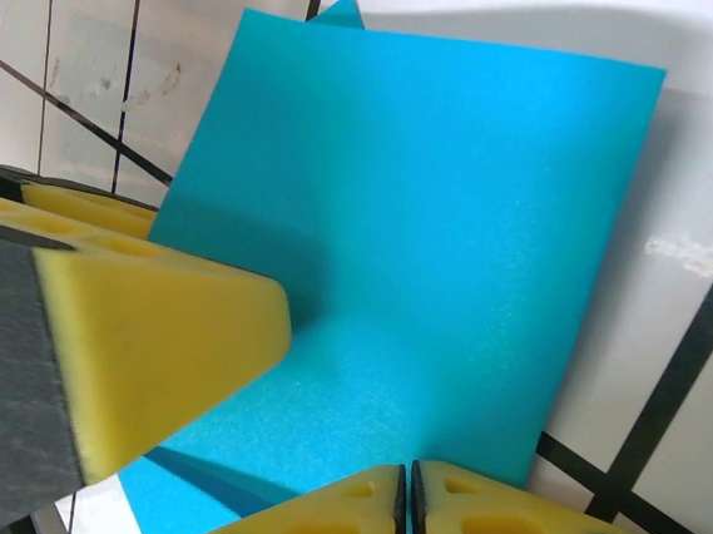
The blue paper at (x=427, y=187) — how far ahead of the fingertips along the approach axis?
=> Approx. 2 cm.
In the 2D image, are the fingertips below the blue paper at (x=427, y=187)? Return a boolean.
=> True.
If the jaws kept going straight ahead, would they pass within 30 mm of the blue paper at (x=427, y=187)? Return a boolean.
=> False
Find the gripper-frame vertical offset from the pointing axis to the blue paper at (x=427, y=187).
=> 5 cm up.
